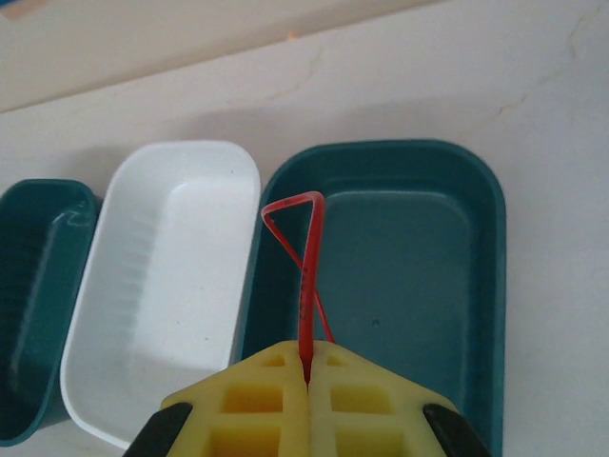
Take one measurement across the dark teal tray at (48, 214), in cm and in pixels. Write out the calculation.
True size ≈ 23.2 cm
Edges: (49, 180), (49, 424)
Size in the image = 424 - 180 = 244 px
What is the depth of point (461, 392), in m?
0.25
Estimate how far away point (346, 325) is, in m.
0.30
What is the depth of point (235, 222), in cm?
35.8
